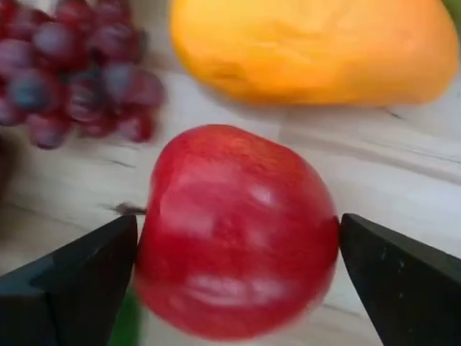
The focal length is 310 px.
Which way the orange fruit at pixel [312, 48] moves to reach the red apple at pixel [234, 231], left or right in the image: left.
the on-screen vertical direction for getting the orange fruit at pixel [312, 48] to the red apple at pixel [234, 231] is down
